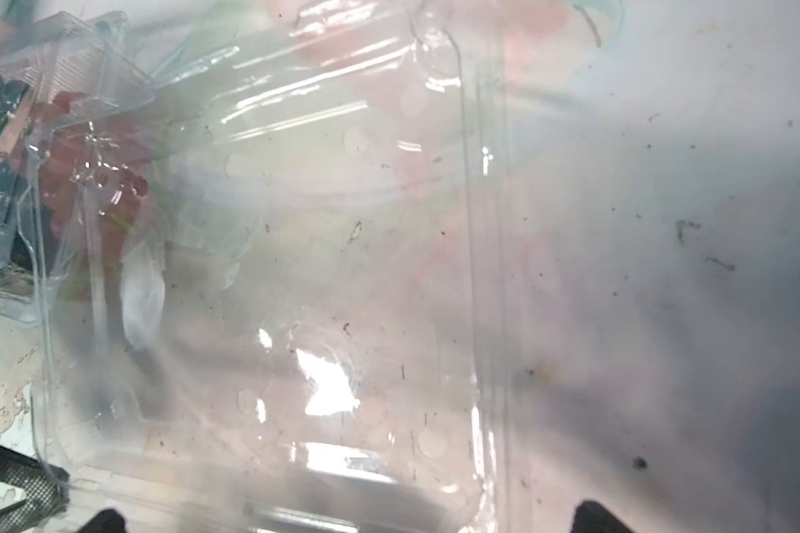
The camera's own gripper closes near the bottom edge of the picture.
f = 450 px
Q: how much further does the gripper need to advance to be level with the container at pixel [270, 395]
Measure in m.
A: The container at pixel [270, 395]: 0.088m.
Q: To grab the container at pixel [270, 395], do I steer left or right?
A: Left.
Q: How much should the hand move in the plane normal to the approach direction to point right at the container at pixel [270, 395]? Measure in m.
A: The gripper should go 0.028m to the left and 0.047m down.
